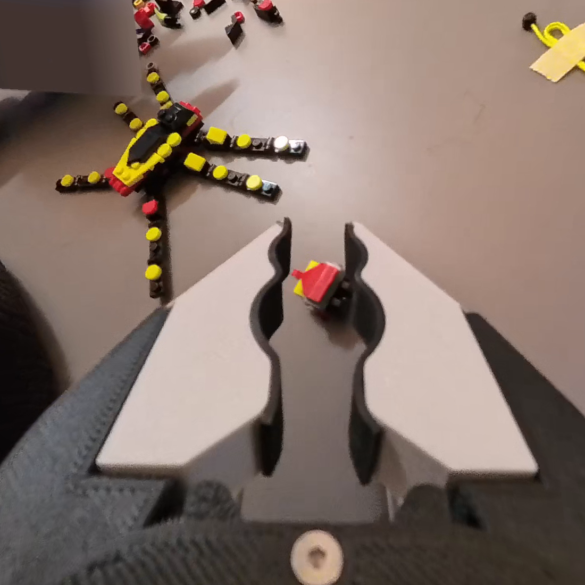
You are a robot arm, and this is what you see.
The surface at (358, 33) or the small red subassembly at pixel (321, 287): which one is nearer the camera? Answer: small red subassembly at pixel (321, 287)
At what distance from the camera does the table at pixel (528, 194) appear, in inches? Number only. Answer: 6.7
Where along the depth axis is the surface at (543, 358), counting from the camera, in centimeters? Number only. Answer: 14.9
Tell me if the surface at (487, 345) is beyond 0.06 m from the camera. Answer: yes
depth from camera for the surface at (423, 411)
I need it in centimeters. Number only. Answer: 7.2
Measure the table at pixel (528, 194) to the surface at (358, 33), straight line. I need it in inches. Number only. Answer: 5.6
